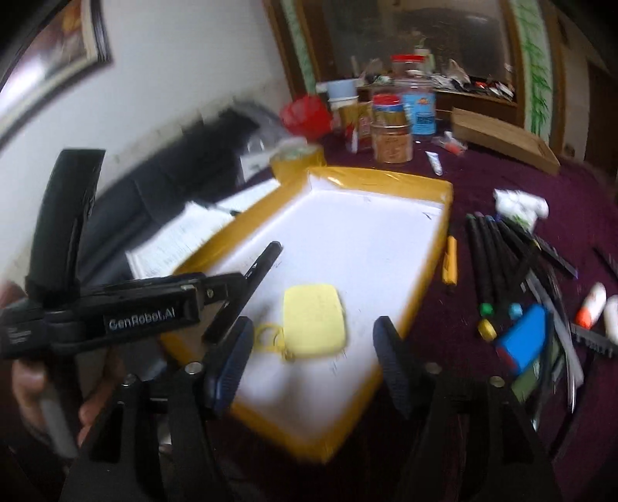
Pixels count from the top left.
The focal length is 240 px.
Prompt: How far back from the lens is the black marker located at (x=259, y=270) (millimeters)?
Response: 248 mm

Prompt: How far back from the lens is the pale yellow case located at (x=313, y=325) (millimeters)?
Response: 170 mm

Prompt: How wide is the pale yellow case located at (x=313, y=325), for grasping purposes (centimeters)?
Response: 4.8 cm

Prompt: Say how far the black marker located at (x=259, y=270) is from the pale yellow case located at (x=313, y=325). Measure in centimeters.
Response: 10.3 cm

